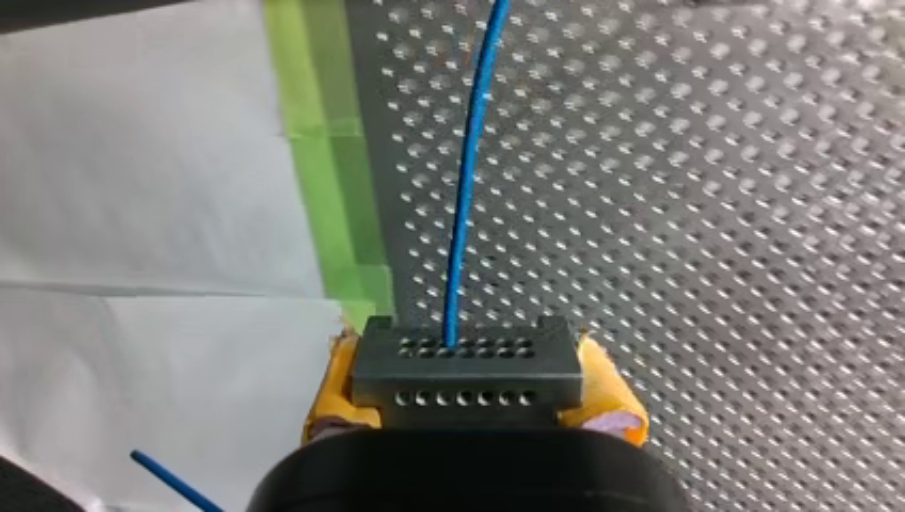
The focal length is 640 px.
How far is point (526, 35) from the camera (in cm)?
37.2
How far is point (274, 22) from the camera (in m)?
0.393
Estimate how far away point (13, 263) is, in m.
0.512
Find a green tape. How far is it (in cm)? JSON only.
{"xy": [306, 22], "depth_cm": 39.0}
